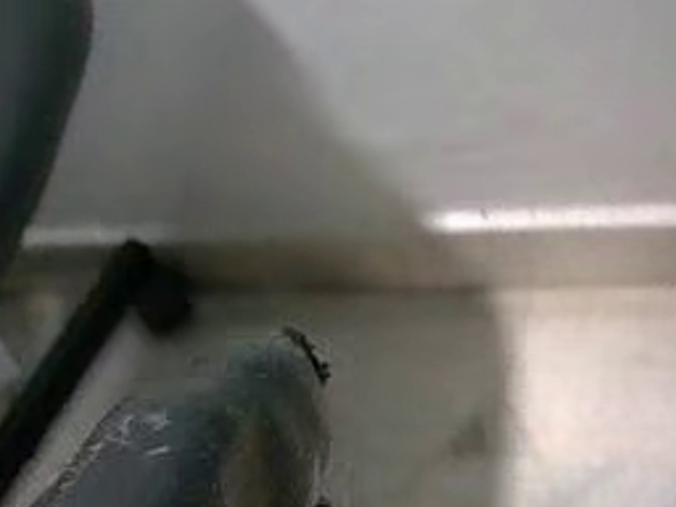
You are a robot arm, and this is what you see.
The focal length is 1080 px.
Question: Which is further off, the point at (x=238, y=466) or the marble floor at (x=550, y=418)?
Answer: the marble floor at (x=550, y=418)

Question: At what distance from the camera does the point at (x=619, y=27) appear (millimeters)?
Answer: about 755 millimeters

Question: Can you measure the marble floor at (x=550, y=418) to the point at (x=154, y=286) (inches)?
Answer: about 15.5 inches

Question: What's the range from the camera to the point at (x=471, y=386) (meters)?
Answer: about 0.919 meters

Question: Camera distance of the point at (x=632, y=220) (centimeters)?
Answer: about 87.1 centimeters

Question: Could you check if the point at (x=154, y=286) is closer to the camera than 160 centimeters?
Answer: yes

